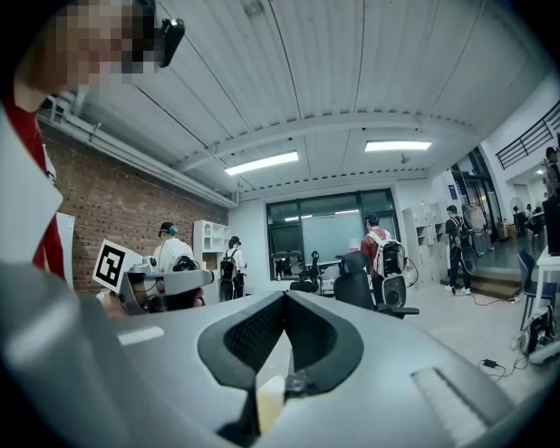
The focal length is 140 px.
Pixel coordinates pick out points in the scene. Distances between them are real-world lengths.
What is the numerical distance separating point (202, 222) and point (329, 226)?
3016 mm

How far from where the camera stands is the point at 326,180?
10.502ft

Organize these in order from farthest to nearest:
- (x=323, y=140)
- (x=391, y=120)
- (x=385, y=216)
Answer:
(x=385, y=216) → (x=323, y=140) → (x=391, y=120)

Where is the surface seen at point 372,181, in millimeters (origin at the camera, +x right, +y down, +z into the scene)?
(2280, -1044, 2872)

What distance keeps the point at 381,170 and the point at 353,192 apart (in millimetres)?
913

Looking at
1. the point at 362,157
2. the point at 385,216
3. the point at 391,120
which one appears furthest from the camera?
the point at 385,216

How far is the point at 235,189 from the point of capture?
11.566 feet

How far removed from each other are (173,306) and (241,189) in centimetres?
372.9

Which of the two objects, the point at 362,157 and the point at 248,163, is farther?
the point at 362,157

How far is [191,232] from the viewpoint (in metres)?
2.598

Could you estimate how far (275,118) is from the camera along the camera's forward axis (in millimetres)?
1523

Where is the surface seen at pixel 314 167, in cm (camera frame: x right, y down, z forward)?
(73.9, -121.4, 273.3)

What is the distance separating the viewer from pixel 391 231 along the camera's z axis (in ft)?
9.598

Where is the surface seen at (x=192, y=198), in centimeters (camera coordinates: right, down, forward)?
(-191.8, -56.2, 269.6)

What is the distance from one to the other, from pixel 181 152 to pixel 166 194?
79.9cm

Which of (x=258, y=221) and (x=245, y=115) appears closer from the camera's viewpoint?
(x=245, y=115)

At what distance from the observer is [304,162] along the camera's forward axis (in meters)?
2.570

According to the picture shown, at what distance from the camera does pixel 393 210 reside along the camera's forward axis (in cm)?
293.2

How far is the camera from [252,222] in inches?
146.93

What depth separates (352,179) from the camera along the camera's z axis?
3029 mm

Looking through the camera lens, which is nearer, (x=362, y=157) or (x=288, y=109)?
(x=288, y=109)

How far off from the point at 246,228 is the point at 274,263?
123.4 centimetres

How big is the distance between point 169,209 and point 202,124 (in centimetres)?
159.2
